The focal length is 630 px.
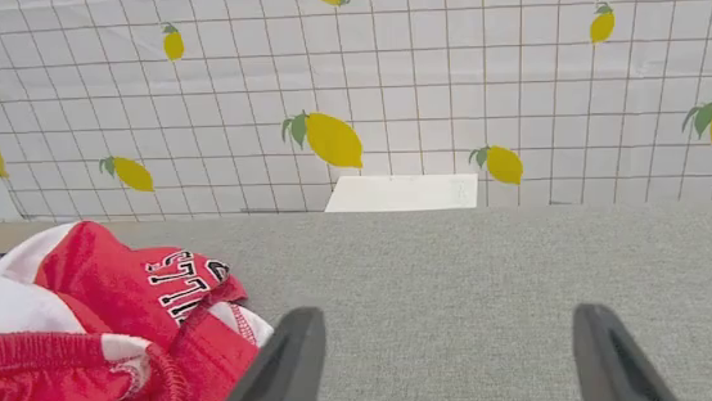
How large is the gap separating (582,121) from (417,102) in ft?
0.797

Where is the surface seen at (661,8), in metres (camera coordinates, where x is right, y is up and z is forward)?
(0.398, 0.252, 0.813)

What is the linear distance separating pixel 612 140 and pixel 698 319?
655 millimetres

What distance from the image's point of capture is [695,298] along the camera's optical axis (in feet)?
1.042

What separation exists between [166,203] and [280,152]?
9.20 inches

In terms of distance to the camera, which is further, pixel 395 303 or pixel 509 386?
pixel 395 303

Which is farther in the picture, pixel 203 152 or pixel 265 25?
pixel 203 152

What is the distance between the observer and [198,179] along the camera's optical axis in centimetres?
106.8

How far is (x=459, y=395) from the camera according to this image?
0.281 metres

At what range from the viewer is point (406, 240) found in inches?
16.48

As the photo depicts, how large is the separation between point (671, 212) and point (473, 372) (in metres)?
0.213

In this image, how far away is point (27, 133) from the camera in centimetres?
108.0

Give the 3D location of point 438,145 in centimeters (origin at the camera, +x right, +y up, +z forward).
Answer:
(12.7, 8.3, 96.2)

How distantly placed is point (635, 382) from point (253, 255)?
365mm

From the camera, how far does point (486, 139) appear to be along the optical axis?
3.101ft

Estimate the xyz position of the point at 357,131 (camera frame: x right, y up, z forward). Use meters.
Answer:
(0.005, 0.104, 0.975)

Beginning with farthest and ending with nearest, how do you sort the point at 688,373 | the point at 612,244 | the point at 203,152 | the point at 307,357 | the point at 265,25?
the point at 203,152 > the point at 265,25 > the point at 612,244 > the point at 688,373 > the point at 307,357

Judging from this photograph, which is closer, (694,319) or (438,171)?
(694,319)

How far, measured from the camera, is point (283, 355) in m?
0.094

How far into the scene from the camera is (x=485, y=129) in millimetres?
937

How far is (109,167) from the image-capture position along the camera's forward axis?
108.5 centimetres

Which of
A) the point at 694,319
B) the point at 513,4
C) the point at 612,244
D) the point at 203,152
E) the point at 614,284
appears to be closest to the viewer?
the point at 694,319

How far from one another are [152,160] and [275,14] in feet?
1.068
